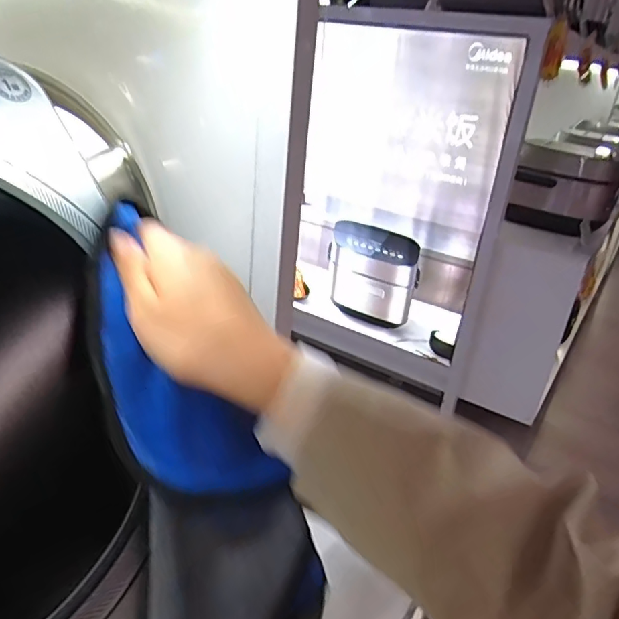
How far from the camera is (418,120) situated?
116.9cm

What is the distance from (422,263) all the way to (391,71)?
1.440 feet

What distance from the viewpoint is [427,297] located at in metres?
1.272

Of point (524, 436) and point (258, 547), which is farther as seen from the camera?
point (524, 436)

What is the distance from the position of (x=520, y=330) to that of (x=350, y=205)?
52.0cm

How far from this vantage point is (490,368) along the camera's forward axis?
4.160ft

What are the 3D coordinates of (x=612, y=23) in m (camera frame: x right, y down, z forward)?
(0.876, -0.827, 1.492)

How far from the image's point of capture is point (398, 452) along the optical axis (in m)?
0.267

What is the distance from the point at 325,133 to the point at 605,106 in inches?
52.58

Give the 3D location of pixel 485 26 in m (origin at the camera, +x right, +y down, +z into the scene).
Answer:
(0.382, -0.613, 1.128)

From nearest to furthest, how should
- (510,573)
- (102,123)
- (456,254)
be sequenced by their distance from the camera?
(510,573)
(102,123)
(456,254)

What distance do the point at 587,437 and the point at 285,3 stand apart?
4.636 feet

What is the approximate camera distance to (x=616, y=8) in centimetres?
148.5

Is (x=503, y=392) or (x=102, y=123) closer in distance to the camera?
(x=102, y=123)

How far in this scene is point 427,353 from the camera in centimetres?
131.7

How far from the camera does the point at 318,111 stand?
126.8cm

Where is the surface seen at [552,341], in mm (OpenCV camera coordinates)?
(571, 76, 1200)

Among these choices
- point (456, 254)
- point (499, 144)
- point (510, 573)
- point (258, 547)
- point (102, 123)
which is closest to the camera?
point (510, 573)

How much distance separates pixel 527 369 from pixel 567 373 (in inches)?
18.74

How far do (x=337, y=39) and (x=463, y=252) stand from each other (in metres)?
0.562

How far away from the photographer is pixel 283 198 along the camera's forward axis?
424 millimetres

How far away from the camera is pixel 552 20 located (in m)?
0.978
